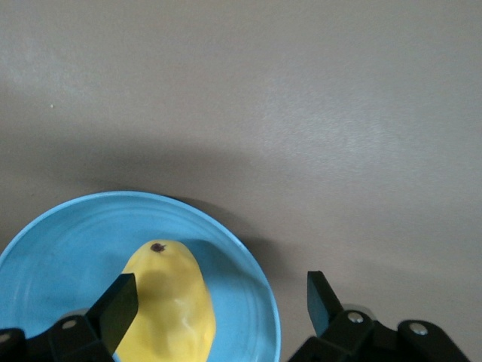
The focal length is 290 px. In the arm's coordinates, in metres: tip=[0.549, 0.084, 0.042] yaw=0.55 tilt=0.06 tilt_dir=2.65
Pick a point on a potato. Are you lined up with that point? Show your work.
Potato: at (172, 302)
Where the gripper would land: (227, 268)
Error right in the image ≈ -0.025 m
Error up in the image ≈ -0.001 m
Image right, in the arm's axes = (cos(yaw), sin(yaw)) = (cos(0.55), sin(0.55)) = (0.853, 0.523)
Image up, in the arm's axes = (-sin(yaw), cos(yaw)) = (-0.523, 0.853)
Move = error right × image right + error up × image up = -0.025 × (0.853, 0.523) + (-0.001) × (-0.523, 0.853) = (-0.021, -0.014) m
New position = tip + move = (0.549, 0.084) + (-0.021, -0.014) = (0.528, 0.070) m
Distance to move = √((-0.021)² + (-0.014)²) = 0.025 m
Lined up (within 0.02 m)? 0.025 ≥ 0.02, so no
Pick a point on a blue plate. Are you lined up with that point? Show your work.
Blue plate: at (68, 234)
Where the gripper would land: (227, 268)
Error right in the image ≈ -0.107 m
Error up in the image ≈ 0.022 m
Image right, in the arm's axes = (cos(yaw), sin(yaw)) = (cos(0.55), sin(0.55)) = (0.853, 0.523)
Image up, in the arm's axes = (-sin(yaw), cos(yaw)) = (-0.523, 0.853)
Move = error right × image right + error up × image up = -0.107 × (0.853, 0.523) + 0.022 × (-0.523, 0.853) = (-0.103, -0.037) m
New position = tip + move = (0.549, 0.084) + (-0.103, -0.037) = (0.446, 0.047) m
Distance to move = √((-0.103)² + (-0.037)²) = 0.109 m
Lined up (within 0.02 m)? 0.109 ≥ 0.02, so no
